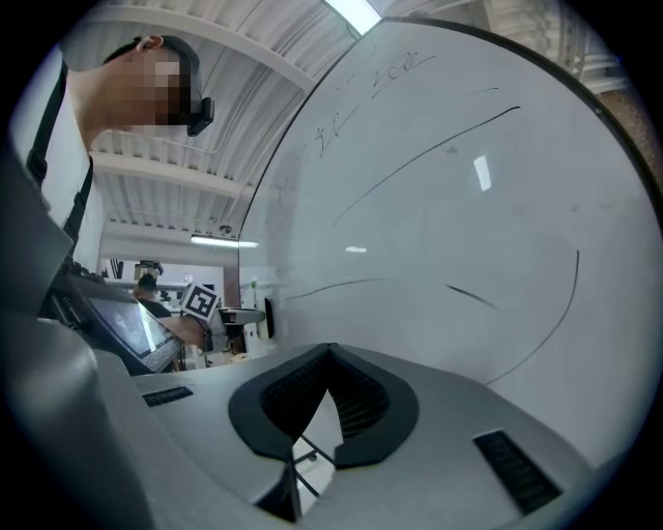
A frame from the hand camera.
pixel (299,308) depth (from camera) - 29.6 cm
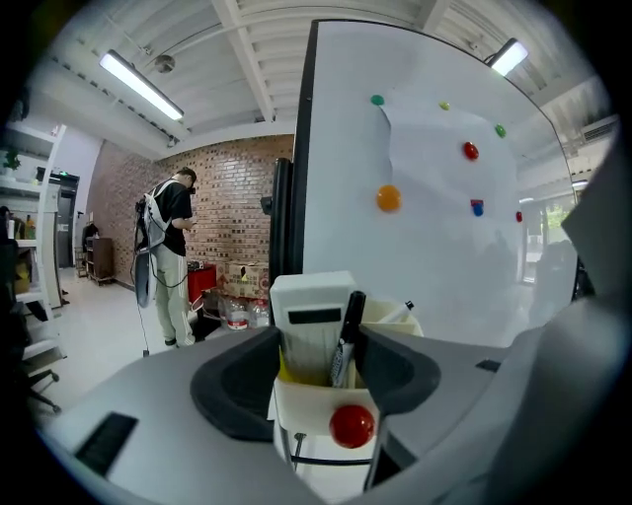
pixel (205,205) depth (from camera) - 192.7 cm
